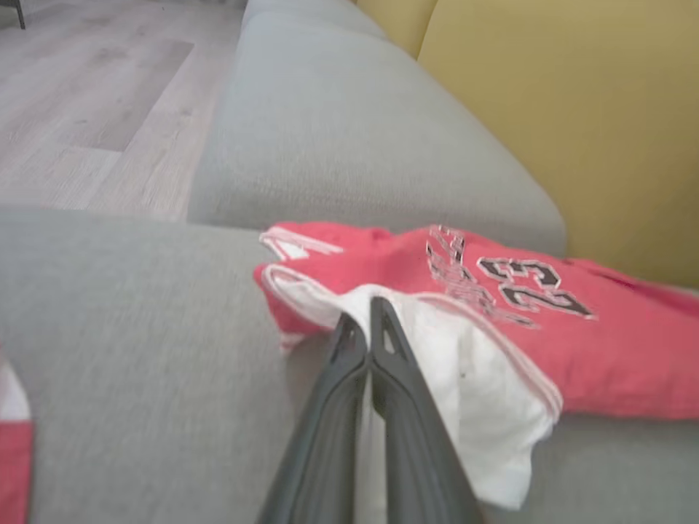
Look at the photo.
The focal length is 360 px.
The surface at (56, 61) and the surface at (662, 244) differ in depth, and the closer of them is the surface at (662, 244).
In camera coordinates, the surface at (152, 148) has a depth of 103.0 cm.
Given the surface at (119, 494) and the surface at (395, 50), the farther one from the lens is the surface at (395, 50).
